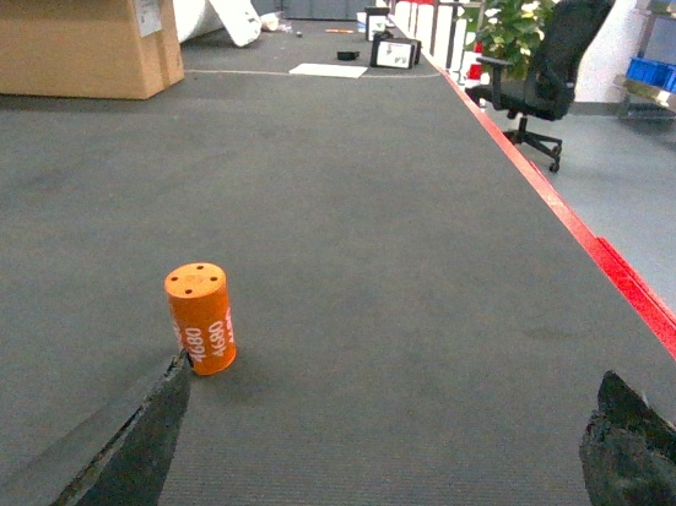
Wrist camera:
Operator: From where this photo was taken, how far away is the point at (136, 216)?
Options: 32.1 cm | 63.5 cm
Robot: 63.5 cm
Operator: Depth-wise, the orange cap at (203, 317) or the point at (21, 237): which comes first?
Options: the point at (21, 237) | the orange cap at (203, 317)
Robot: the orange cap at (203, 317)
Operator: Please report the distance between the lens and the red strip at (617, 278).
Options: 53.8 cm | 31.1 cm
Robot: 53.8 cm
